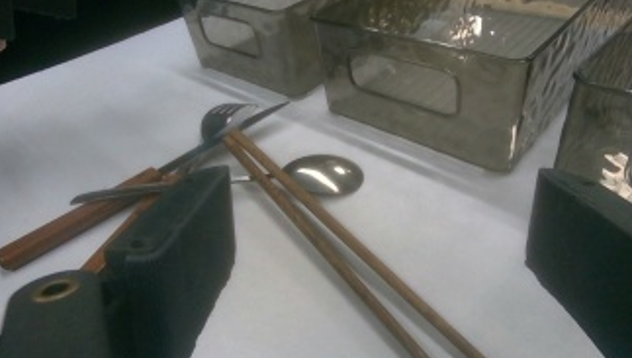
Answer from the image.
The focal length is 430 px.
**Question:** How far from the camera would you say the spot at pixel (558, 90) is? Answer in a sentence.
**Answer:** It's roughly 26.2 centimetres from the lens.

**Question:** the depth at the spot at pixel (445, 75)? Tell me briefly.
**Answer:** Depth: 24.8 centimetres.

**Question:** which one is more distant the spot at pixel (202, 79) or the spot at pixel (231, 294)
Answer in a sentence.
**Answer:** It's the spot at pixel (202, 79).

**Question:** Camera distance of the spot at pixel (22, 100)? Answer in a sentence.
**Answer:** It's 43.4 centimetres away.

**Question:** How far into the scene is the spot at pixel (380, 315), counting from the camera? Answer in a sentence.
**Answer:** The spot at pixel (380, 315) sits about 18.8 centimetres away.

